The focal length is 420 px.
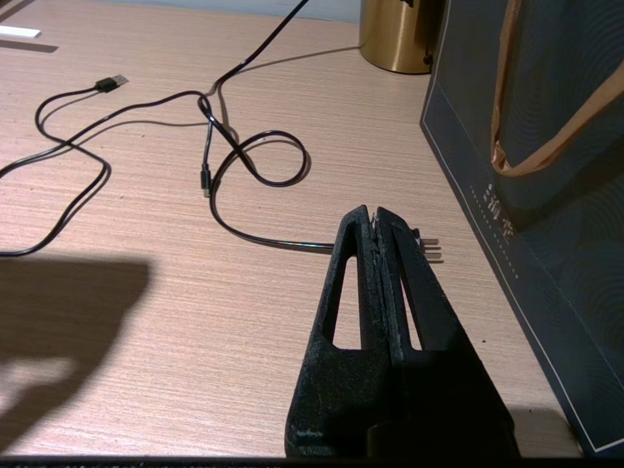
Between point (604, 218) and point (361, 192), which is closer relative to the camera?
point (604, 218)

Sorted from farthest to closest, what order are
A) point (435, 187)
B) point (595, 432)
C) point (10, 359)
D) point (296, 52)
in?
point (296, 52) > point (435, 187) > point (10, 359) > point (595, 432)

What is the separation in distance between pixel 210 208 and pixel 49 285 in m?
0.135

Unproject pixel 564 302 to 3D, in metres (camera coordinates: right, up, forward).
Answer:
(0.159, -0.043, 0.252)

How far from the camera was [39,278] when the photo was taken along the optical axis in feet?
1.100

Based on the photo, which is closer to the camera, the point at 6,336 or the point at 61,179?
the point at 6,336

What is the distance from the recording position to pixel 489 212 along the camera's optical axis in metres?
0.330

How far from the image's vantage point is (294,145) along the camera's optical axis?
429mm

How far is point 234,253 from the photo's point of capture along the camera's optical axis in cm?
34.7

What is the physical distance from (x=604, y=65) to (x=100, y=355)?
34.5 centimetres

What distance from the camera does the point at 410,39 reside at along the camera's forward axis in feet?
1.579

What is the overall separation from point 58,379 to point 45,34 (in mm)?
483

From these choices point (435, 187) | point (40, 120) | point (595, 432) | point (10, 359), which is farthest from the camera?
point (40, 120)

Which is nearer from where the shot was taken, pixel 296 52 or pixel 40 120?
pixel 40 120

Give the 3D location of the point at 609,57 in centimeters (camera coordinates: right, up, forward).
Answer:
(14.0, 8.3, 18.7)

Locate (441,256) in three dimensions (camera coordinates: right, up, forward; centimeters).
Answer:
(10.9, -1.9, 34.7)

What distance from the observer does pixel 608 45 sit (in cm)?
18.6

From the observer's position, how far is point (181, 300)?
0.321 m

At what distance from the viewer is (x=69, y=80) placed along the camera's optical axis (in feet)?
1.632

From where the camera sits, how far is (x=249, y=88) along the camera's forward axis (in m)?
0.490

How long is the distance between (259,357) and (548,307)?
19.9 centimetres

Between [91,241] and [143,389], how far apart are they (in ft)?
0.467

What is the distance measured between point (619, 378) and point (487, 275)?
5.12 inches
